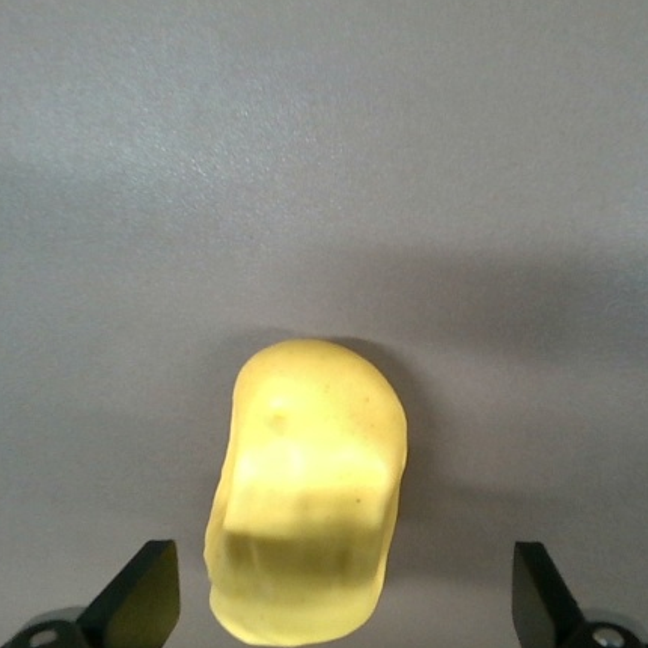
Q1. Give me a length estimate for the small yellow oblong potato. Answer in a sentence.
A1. Based on the photo, the length of the small yellow oblong potato is estimated at 8.6 centimetres.

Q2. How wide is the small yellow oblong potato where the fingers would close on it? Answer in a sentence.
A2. The small yellow oblong potato is approximately 5.0 centimetres in width.

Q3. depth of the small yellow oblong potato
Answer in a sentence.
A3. In camera coordinates, the small yellow oblong potato has a depth of 15.6 centimetres.

